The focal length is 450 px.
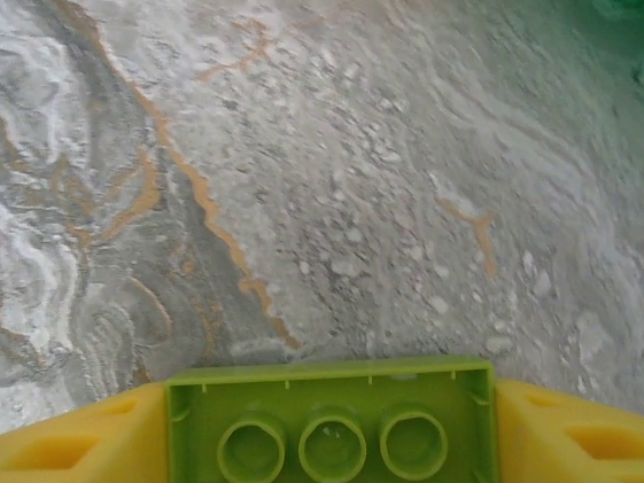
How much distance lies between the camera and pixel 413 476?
0.273 feet

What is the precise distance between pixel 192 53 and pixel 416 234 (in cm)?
6.7

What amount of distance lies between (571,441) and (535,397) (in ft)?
0.05

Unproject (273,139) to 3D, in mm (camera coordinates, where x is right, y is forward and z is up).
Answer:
(-11, 103, 24)

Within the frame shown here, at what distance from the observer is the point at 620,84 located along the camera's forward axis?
0.336 feet

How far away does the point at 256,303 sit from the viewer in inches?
3.99

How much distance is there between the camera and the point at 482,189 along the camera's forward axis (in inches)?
4.01

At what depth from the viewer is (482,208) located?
0.10 metres

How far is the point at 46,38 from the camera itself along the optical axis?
0.343 feet

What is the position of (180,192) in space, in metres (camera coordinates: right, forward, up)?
(-0.032, 0.103, 0.011)

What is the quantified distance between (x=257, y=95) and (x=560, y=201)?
0.242 feet

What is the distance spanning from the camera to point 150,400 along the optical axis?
0.08 m

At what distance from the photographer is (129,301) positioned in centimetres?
10.2

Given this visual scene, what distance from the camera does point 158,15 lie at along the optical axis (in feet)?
0.34

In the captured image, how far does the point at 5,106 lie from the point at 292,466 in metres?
0.10

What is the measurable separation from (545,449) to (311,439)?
1.66 inches

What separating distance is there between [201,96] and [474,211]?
0.224ft

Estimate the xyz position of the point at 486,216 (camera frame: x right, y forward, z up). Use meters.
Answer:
(0.037, 0.102, 0.006)
